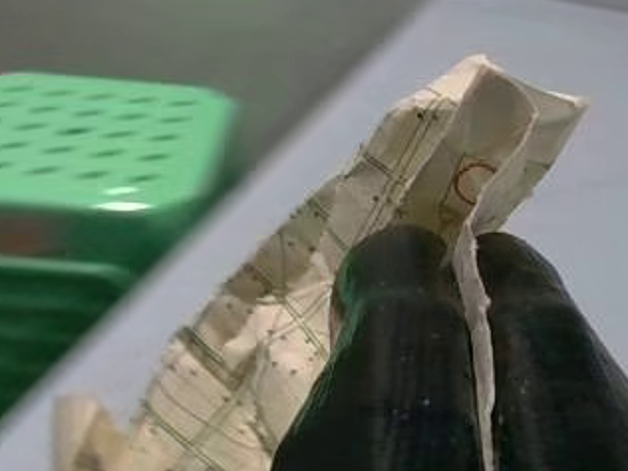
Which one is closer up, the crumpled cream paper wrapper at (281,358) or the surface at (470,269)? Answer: The surface at (470,269)
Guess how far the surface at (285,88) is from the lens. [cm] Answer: 89.4 cm
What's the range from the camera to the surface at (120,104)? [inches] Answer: 31.4 in
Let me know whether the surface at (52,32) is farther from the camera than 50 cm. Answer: Yes
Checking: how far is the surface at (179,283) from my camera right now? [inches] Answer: 10.8 in
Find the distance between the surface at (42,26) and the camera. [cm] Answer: 94.9 cm
